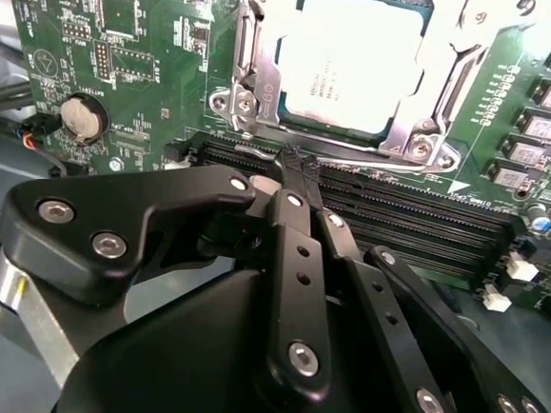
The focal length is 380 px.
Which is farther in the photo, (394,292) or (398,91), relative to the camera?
(398,91)

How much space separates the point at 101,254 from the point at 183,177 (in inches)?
1.47

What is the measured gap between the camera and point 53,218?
7.0 cm

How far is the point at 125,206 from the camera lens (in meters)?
0.082

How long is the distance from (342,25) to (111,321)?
0.363 feet

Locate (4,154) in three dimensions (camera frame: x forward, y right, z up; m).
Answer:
(0.209, -0.156, 0.030)

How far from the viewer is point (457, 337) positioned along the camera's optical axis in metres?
0.094

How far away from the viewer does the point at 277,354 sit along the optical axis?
62 millimetres

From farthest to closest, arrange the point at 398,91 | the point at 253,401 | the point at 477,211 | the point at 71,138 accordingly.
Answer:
the point at 71,138 → the point at 477,211 → the point at 398,91 → the point at 253,401

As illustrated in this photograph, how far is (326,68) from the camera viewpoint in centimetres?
13.2

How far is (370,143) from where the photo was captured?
0.484 ft

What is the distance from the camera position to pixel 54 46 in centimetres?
16.1

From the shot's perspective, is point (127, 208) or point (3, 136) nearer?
point (127, 208)

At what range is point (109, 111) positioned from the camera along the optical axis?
0.174m

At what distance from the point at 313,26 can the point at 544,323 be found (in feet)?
0.555

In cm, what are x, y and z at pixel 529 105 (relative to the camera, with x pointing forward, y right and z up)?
(13.1, 8.8, 3.5)

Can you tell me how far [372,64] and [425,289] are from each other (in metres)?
0.075

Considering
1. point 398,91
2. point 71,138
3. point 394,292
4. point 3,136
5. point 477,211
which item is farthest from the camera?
point 3,136

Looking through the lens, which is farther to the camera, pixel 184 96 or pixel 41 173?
pixel 41 173

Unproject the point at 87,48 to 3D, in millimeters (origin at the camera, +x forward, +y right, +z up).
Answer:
(158, -81, 68)

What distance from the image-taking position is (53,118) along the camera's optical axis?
180 mm

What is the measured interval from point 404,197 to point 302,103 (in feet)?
0.197

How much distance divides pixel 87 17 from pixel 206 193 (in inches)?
4.23
